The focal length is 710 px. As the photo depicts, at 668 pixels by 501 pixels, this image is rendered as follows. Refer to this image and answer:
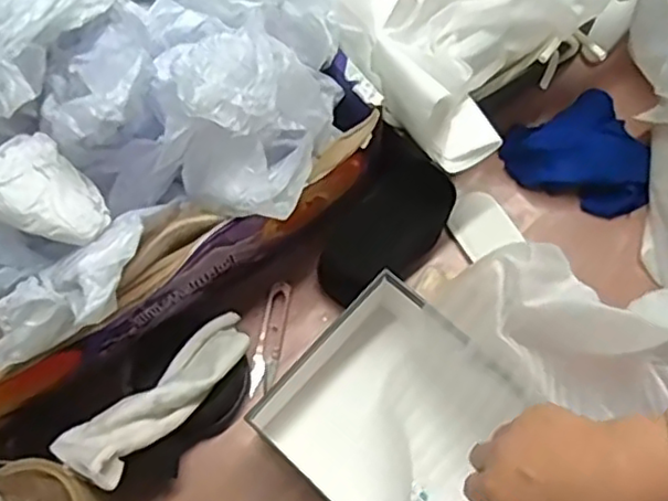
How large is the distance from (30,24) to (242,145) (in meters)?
0.144

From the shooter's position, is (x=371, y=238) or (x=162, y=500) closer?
(x=162, y=500)

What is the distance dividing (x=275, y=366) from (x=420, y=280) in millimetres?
146

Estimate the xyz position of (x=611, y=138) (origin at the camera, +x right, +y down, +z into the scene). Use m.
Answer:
(0.257, -0.104, 0.654)

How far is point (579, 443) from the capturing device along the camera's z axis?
0.410 meters

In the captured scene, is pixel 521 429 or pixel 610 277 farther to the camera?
pixel 610 277

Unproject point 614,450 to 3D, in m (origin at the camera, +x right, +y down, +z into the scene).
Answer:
(0.158, 0.113, 0.397)

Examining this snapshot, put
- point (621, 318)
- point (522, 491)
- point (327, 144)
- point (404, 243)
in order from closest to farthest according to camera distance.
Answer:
1. point (522, 491)
2. point (621, 318)
3. point (327, 144)
4. point (404, 243)

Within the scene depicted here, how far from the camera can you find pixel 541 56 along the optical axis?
585 millimetres

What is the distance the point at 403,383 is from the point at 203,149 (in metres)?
0.248

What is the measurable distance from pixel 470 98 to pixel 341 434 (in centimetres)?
29.4

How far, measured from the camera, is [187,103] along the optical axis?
1.382 ft

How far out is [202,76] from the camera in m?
0.427

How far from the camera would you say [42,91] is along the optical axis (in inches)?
18.42

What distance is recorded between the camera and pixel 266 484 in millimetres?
575

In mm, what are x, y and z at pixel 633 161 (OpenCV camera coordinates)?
(278, -82, 653)

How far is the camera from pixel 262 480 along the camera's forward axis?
576 millimetres

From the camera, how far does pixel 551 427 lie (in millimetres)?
423

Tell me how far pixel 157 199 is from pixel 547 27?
0.351 metres

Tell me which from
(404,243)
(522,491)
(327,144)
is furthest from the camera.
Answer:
(404,243)

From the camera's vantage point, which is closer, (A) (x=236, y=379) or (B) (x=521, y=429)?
(B) (x=521, y=429)

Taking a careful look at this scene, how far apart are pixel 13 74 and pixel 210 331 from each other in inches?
9.89

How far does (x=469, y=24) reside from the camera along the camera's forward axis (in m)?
0.553
